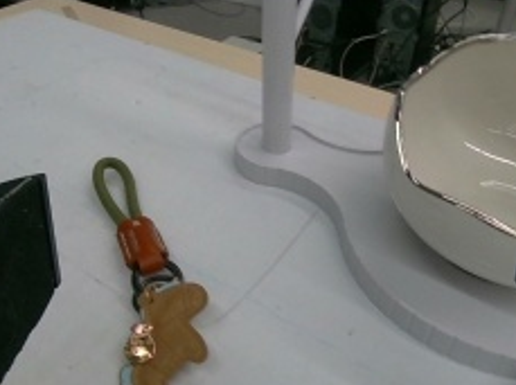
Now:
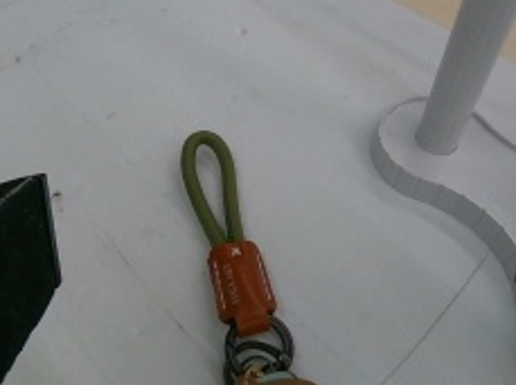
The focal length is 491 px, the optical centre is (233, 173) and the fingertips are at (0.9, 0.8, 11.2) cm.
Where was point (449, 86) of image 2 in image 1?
[271, 111]
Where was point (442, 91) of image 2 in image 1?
[268, 115]
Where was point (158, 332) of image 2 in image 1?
[79, 285]
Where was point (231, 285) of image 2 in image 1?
[134, 242]
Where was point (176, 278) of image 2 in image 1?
[92, 252]
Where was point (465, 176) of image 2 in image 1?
[298, 164]
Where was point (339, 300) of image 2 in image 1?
[215, 248]
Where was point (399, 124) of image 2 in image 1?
[251, 140]
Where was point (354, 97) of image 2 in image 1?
[222, 133]
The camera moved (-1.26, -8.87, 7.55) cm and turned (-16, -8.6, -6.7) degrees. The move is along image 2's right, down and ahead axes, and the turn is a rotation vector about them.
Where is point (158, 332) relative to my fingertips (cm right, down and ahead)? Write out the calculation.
Same point in image 1: (79, 285)
Lens distortion: small
Corrected for the turn = (79, 285) rotated by (16, 8.6, 6.7) degrees = (156, 131)
Shift in y = 131 − 332 = -201 px
Pixels from centre = 131 − 173 = -42 px
Depth = (focal length × move down − pixels from centre × move ahead) ÷ shift = (491 × (-8.87) − (-42) × 7.55) ÷ (-201) = (-4355.17 − (-317.1)) ÷ (-201) = -4038.07 ÷ (-201) = 20.1 cm
Right of the camera = (x − centre x) × depth ÷ focal length = (158 − 233) × 20.1 ÷ 491 = -3.1 cm
Down from the camera = (y − centre y) × depth ÷ focal length = (332 − 173) × 20.1 ÷ 491 = 6.5 cm
From the fingertips = (right, down, depth) − fingertips = (-3.1, 6.5, 20.1) − (0.9, 0.8, 11.2) = (-4.0, 5.7, 8.9) cm
Between the fingers? no
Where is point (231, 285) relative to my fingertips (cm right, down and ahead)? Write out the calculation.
Same point in image 1: (134, 242)
Lens distortion: small
Corrected for the turn = (134, 242) rotated by (16, 8.6, 6.7) degrees = (210, 96)
Shift in y = 96 − 285 = -189 px
Pixels from centre = 96 − 173 = -77 px
Depth = (focal length × move down − pixels from centre × move ahead) ÷ shift = (491 × (-8.87) − (-77) × 7.55) ÷ (-189) = (-4355.17 − (-581.35)) ÷ (-189) = -3773.82 ÷ (-189) = 20.0 cm
Right of the camera = (x − centre x) × depth ÷ focal length = (231 − 233) × 20.0 ÷ 491 = -0.1 cm
Down from the camera = (y − centre y) × depth ÷ focal length = (285 − 173) × 20.0 ÷ 491 = 4.6 cm
From the fingertips = (right, down, depth) − fingertips = (-0.1, 4.6, 20.0) − (0.9, 0.8, 11.2) = (-1.0, 3.8, 8.8) cm
Between the fingers? no
